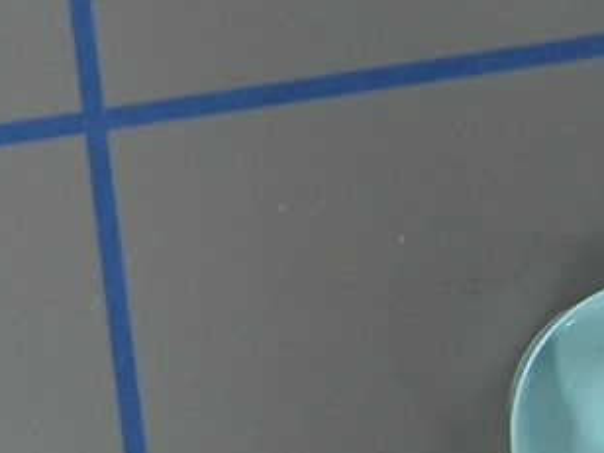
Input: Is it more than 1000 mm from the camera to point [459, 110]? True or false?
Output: false
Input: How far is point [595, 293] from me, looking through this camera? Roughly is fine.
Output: 415 mm
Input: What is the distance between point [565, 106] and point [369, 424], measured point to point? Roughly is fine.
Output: 165 mm
